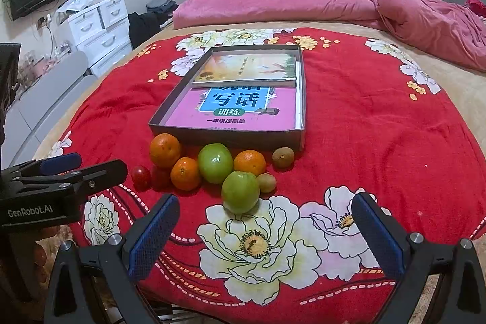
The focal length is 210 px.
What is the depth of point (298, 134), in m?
0.245
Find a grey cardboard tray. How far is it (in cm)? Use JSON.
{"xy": [264, 140], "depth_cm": 25.5}
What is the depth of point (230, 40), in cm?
56.4
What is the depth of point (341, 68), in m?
0.400
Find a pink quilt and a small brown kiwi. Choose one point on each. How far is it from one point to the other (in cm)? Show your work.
Pink quilt: pixel (337, 2), depth ≈ 67.5 cm
Small brown kiwi: pixel (283, 157), depth ≈ 24.0 cm
Difference in the image plane ≈ 61.5 cm
Depth difference = 67.5 − 24.0 = 43.5 cm
Straight-line distance = √(difference in the image plane² + depth difference²) = √(61.5² + 43.5²) = 75.3 cm
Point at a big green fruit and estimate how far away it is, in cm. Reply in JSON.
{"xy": [215, 162], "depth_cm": 22.7}
